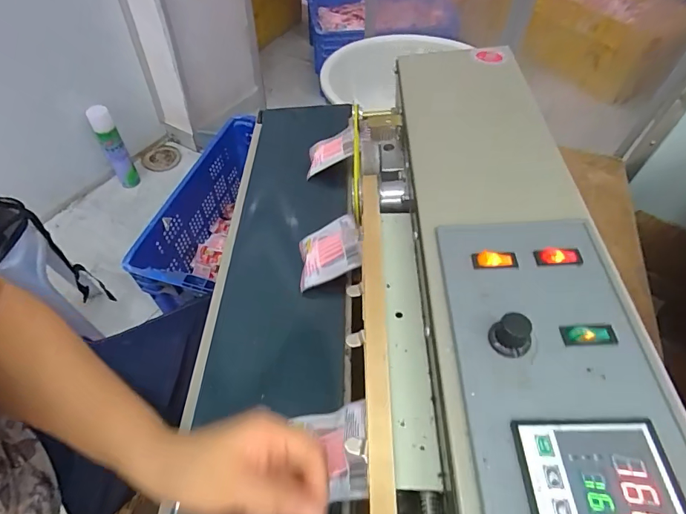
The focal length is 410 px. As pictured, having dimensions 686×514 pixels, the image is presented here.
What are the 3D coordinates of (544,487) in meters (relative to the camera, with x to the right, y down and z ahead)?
(0.101, 0.116, 0.212)

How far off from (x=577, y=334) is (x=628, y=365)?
0.030 meters

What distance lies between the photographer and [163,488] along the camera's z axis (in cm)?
25.6

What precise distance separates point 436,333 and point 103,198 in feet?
4.927

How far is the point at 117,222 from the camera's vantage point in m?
1.334

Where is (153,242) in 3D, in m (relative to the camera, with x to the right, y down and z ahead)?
(-0.440, -0.033, 0.943)

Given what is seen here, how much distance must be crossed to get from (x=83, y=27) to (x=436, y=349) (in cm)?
156.7

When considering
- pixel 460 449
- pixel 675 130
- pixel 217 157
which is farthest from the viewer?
pixel 217 157

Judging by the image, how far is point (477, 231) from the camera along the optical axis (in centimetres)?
31.8

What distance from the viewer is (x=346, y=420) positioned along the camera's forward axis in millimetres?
331

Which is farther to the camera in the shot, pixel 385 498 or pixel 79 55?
pixel 79 55

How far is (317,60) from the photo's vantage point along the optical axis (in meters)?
1.744

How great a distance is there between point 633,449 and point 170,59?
58.48 inches

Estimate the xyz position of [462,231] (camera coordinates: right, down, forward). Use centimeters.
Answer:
(9.2, -2.0, 32.2)

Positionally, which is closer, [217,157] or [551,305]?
[551,305]

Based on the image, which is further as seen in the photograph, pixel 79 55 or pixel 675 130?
pixel 79 55

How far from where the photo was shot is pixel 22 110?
4.850 feet

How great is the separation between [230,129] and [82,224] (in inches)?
23.80

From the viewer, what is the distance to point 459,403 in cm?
24.6

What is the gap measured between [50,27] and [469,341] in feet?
5.452

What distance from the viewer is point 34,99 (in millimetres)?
1463

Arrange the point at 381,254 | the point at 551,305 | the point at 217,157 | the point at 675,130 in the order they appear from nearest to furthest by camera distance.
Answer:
1. the point at 551,305
2. the point at 381,254
3. the point at 675,130
4. the point at 217,157

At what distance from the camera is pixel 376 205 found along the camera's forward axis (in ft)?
1.288
